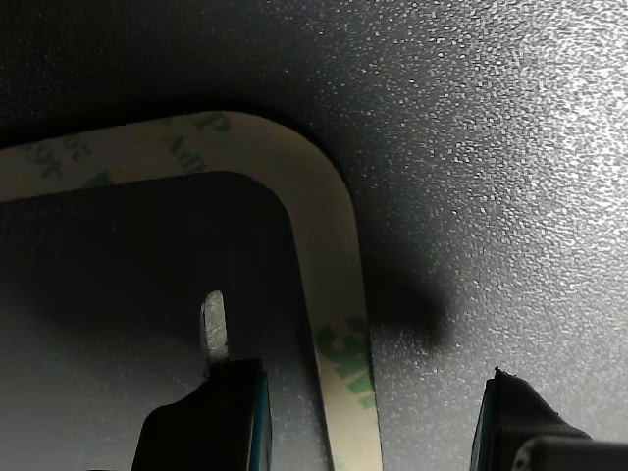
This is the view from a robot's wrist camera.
- Taking pixel (541, 25) as the reference, how far behind it is pixel (398, 267) in depth? Tell me briefly.
- I'd say 2.5 cm.
- How far away from the viewer does pixel (601, 259) sit? Tell me briefly.
- It's about 12.7 cm away.
- Which has the lower depth value, pixel (494, 315) or pixel (93, 41)? Tell me briefly.
- The nearer one is pixel (93, 41).
- How far does the camera sit from pixel (39, 160)? Tell me briefly.
- Roughly 11.7 cm from the viewpoint.
- depth from camera for pixel (517, 21)
Tell me briefly.
- 10.4 cm, roughly.
